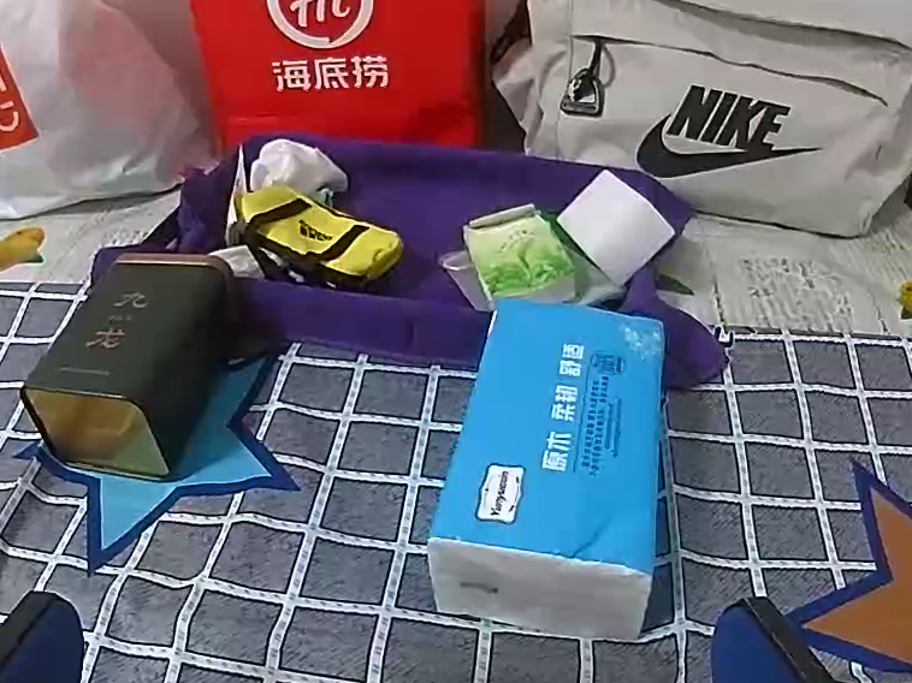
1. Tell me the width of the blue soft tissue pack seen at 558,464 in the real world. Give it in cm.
8.7 centimetres
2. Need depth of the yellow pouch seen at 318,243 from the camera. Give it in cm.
46.9 centimetres
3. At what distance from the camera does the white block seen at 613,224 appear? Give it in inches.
16.7 inches
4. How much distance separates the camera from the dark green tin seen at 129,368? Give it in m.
0.349 metres
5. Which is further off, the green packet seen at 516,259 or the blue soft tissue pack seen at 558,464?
the green packet
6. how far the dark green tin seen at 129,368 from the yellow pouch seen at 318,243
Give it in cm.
16.7 centimetres
